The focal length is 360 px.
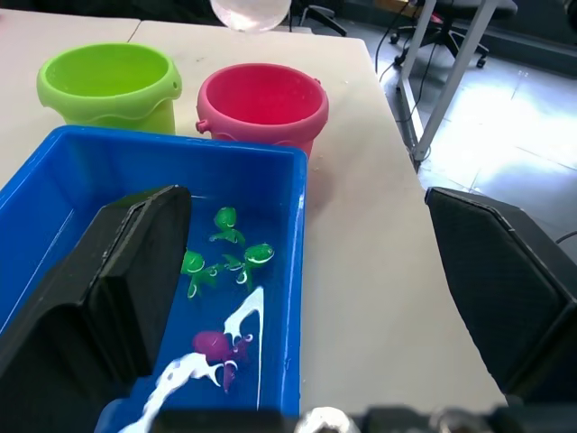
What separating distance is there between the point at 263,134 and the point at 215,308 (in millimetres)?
133

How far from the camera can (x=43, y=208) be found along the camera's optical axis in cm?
24.2

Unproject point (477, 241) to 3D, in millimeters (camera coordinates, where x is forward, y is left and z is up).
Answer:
(76, -41, -6)

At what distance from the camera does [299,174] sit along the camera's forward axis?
0.257 meters

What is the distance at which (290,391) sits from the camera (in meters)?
0.161

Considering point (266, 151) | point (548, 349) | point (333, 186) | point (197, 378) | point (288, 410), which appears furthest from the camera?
point (333, 186)

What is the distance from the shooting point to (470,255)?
79 mm

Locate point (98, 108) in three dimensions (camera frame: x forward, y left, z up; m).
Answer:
(0.271, 0.147, 0.082)

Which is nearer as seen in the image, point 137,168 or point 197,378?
point 197,378

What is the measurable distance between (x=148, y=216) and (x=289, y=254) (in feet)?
0.480

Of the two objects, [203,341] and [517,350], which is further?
[203,341]

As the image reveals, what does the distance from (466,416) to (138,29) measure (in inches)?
28.29

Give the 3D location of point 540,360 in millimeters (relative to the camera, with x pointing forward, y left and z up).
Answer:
(62, -45, -26)

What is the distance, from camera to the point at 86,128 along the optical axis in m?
0.265

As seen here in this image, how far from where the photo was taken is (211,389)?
203 mm

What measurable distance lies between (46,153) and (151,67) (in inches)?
5.91

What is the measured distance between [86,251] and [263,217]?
0.769 ft

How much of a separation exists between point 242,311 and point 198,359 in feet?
0.137

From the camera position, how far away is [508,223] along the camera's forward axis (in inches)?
2.75

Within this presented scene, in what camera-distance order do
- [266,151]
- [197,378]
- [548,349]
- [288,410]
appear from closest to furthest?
[548,349] < [288,410] < [197,378] < [266,151]

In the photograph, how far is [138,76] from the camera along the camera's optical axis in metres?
0.353

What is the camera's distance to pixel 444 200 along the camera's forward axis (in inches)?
3.59

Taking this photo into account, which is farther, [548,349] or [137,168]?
[137,168]
